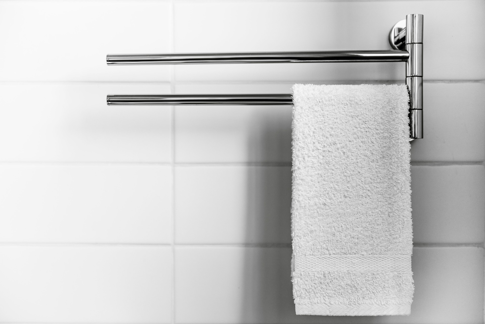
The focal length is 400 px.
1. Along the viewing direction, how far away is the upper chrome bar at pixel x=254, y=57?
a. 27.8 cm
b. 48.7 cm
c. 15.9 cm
b
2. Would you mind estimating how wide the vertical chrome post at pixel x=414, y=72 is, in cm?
2.1 cm
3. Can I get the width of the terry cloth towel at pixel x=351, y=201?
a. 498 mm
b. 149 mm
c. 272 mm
b
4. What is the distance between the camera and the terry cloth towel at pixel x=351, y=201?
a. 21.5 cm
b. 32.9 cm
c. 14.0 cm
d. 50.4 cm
d
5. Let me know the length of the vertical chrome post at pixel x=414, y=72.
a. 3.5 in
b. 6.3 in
b
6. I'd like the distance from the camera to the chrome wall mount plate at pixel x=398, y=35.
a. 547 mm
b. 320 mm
a
